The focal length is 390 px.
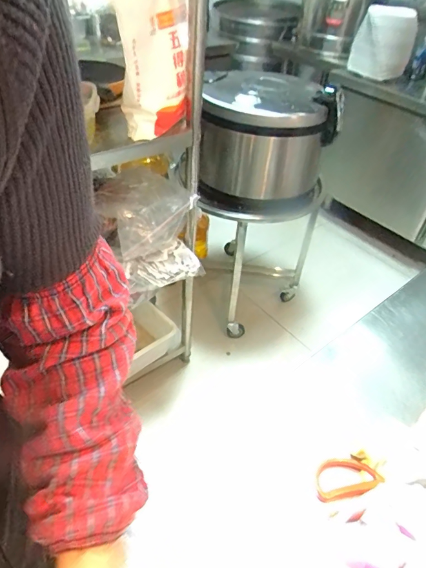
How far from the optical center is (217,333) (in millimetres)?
1765

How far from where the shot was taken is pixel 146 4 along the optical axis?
0.792 metres

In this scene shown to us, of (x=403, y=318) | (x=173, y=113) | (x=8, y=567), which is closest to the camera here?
(x=8, y=567)

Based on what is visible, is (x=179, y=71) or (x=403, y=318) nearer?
(x=403, y=318)

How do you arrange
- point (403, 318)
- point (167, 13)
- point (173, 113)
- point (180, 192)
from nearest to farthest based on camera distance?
point (403, 318)
point (167, 13)
point (173, 113)
point (180, 192)

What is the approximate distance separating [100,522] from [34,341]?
0.137 m

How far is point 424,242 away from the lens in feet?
7.009

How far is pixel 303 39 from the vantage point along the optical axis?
7.989 feet

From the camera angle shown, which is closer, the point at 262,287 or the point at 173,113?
the point at 173,113

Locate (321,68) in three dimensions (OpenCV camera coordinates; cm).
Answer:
(64.6, -128.3, 231.9)

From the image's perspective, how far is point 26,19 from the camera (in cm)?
15.0

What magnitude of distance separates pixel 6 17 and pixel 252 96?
45.40 inches

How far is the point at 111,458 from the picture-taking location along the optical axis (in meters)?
0.290

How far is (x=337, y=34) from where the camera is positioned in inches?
85.14

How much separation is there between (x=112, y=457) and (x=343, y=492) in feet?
0.937

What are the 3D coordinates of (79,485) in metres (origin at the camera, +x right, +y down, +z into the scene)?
(-0.095, 0.144, 0.279)

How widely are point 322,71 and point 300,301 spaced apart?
55.68 inches

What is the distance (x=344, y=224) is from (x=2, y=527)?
2.450 m

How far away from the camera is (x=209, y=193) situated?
1.379 metres

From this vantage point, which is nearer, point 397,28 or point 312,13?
point 397,28

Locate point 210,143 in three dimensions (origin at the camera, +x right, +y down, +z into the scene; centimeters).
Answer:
(-0.8, -47.9, 133.1)

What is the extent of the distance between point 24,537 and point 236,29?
276.4 cm

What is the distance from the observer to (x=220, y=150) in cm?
131.5
